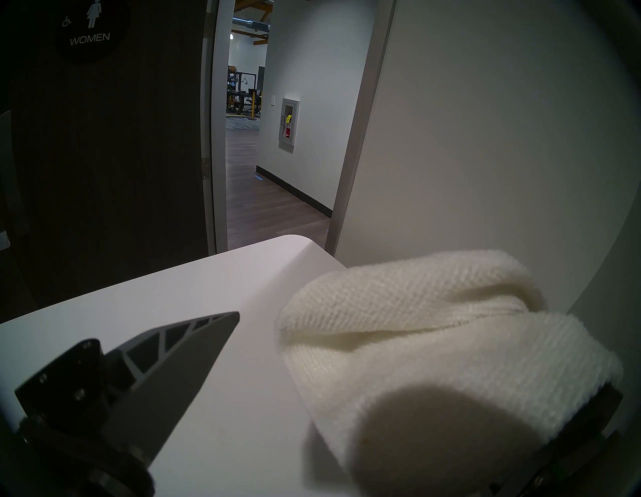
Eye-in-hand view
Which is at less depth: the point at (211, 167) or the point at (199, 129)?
The point at (199, 129).

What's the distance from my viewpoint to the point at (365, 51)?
1899 millimeters.

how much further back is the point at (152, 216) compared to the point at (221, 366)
789 millimeters.

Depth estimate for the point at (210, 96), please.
1003 millimeters.

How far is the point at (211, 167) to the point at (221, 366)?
1162 millimeters.

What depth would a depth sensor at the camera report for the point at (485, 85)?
284 millimeters.

